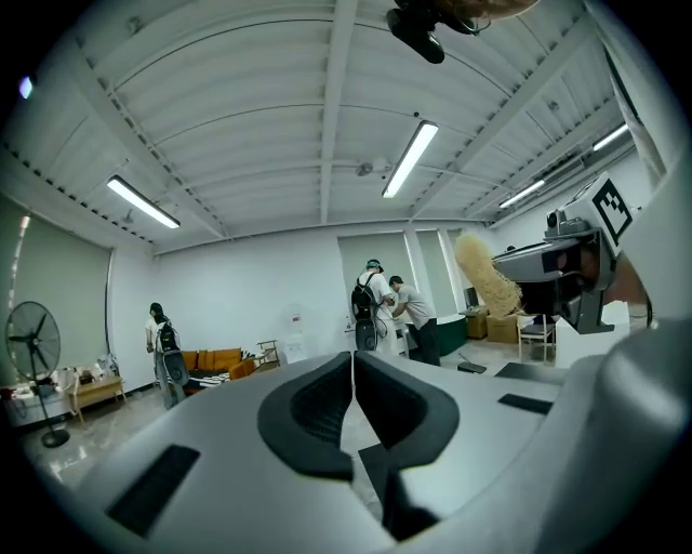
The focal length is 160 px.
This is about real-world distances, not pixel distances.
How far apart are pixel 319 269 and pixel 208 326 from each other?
2137 millimetres

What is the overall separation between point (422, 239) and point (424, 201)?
104.3cm

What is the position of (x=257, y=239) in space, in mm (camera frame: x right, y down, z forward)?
(-1566, -585, 2617)

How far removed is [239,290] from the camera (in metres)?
2.389

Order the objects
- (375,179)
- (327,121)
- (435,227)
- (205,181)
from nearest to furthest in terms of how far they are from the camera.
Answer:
(327,121) < (205,181) < (375,179) < (435,227)

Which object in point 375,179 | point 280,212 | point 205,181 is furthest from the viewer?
point 280,212

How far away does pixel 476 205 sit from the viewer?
298.5cm

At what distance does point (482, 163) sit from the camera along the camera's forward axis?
1783 millimetres

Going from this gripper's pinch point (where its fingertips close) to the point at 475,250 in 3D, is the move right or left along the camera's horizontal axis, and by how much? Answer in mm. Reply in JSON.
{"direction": "right", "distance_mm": 120}

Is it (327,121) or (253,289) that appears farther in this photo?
(253,289)

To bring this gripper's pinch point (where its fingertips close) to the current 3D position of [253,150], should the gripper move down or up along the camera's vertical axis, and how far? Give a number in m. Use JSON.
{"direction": "up", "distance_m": 1.258}

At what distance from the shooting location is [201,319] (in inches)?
83.82

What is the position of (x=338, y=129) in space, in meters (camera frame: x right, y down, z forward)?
(-0.080, -1.365, 1.249)

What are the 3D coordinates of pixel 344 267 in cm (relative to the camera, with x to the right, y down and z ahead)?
(-5.5, -9.6, 294.2)

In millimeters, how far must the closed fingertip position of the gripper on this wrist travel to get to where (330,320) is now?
2620

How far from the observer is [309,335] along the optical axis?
2.489 metres

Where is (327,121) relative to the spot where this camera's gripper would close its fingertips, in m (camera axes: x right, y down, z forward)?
(-0.175, -1.300, 0.940)

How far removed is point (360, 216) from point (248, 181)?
6.187 feet

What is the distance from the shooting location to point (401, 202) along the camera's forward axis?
279.1 cm

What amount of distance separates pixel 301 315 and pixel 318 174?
197.3 centimetres

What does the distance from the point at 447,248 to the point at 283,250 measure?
3.551m

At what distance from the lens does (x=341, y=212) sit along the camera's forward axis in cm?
278.9

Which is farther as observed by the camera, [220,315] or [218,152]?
[220,315]

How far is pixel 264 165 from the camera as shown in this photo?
1466 mm

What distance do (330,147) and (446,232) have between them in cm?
343.3

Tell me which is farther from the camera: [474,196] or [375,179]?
[474,196]

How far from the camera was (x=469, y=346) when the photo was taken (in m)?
2.261
